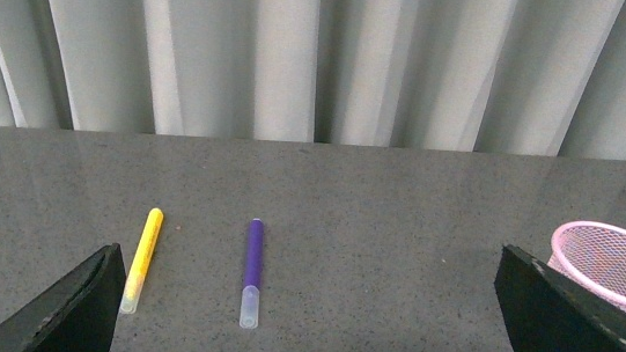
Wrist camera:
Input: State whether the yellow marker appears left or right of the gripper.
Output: left
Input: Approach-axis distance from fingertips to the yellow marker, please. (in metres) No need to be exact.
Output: 0.26
